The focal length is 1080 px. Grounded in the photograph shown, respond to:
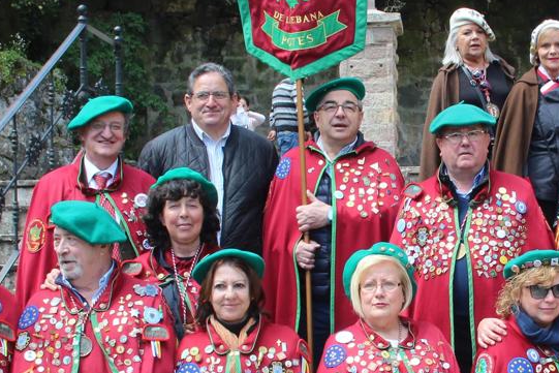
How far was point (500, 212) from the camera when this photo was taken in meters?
4.47

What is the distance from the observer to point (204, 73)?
17.3ft

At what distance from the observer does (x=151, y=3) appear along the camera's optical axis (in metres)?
16.9

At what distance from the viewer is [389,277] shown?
394cm

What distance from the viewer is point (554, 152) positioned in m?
5.24

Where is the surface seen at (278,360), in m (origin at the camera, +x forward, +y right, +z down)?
(3.92, 0.00, 0.63)

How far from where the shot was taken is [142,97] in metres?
16.1

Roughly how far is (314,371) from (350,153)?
1.05 metres

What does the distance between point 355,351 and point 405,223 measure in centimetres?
85

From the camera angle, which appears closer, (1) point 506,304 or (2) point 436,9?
(1) point 506,304

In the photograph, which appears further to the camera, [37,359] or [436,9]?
[436,9]

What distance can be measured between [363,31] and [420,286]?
1.33m

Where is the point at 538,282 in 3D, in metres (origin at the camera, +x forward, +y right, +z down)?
(3.82, 0.94, 0.34)

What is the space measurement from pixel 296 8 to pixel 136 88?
11.3 metres

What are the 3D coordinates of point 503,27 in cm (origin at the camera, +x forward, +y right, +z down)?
(1671, 347, -248)

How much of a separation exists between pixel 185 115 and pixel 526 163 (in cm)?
1123

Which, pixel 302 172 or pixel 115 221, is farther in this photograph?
pixel 302 172

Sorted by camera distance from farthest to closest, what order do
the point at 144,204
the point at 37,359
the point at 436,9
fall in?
the point at 436,9 > the point at 144,204 > the point at 37,359

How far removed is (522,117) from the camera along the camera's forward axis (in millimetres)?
5324

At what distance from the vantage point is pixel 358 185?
495 cm

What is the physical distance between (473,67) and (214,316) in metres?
2.37

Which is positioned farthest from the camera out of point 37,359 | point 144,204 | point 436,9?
point 436,9

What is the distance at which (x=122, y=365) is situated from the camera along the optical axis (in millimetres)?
3912
